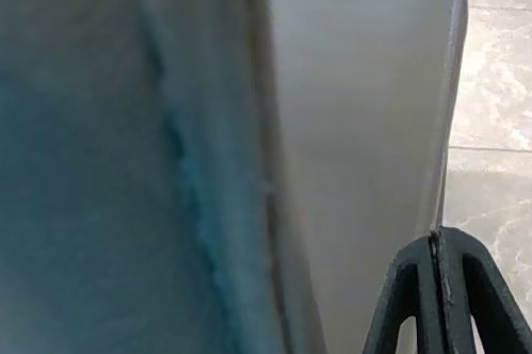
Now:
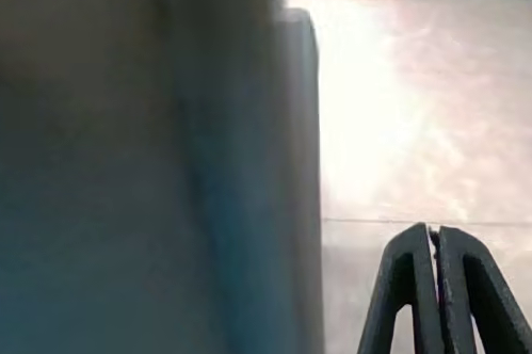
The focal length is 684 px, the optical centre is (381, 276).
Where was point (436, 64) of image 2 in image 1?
[503, 1]
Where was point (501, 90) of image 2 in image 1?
out of view
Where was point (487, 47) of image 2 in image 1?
out of view
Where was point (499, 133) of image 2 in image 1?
out of view
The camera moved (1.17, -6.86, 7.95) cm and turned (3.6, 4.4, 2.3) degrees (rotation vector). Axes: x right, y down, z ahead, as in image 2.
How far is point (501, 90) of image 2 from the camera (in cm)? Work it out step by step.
Match in image 1: out of view, so can't triangulate
Depth ≈ 163.8 cm
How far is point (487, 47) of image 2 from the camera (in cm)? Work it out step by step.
Match in image 1: out of view, so can't triangulate
Depth ≈ 182.1 cm
